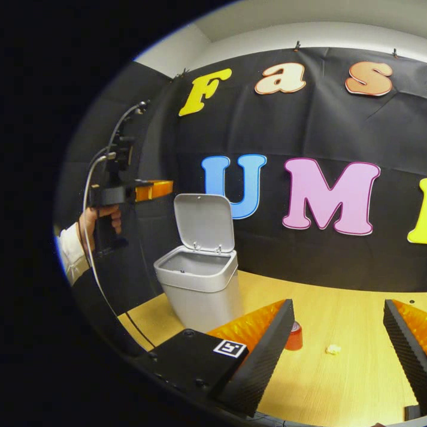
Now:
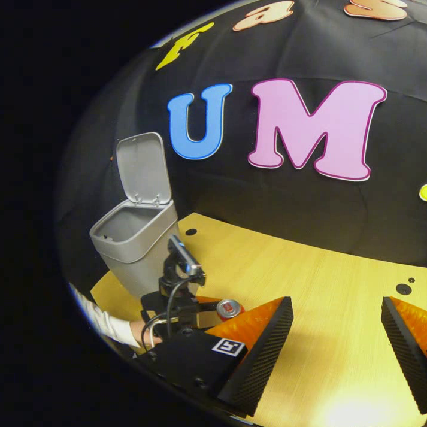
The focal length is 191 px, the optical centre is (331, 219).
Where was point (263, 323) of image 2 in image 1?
on the gripper
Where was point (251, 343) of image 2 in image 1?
on the gripper
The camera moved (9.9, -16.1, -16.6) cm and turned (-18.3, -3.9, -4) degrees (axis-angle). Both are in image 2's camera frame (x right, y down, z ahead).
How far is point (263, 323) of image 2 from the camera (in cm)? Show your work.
Same point in image 1: it moves with the camera, so can't triangulate
Depth by eye ≈ 10.0 cm
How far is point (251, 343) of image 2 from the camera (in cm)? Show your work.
Same point in image 1: it moves with the camera, so can't triangulate
Depth by eye ≈ 7.5 cm
